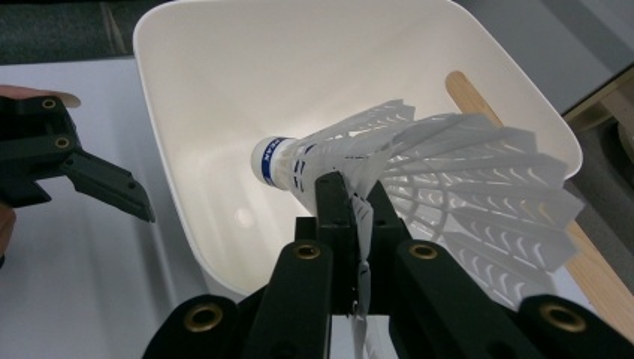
Prompt: Tell me the distance from the viewpoint to the white bin @ column 225, row 90.
Response: about 0.265 meters

Prompt: Please compare the point at column 117, row 57 and the point at column 585, row 246 and say which is nearer to the camera.
Response: the point at column 117, row 57

Prompt: Where along the depth axis is the point at column 471, row 90, counting from the camera?
Response: about 0.284 meters

Prompt: farther from camera: the point at column 609, row 169 or the point at column 446, row 87?
Response: the point at column 609, row 169

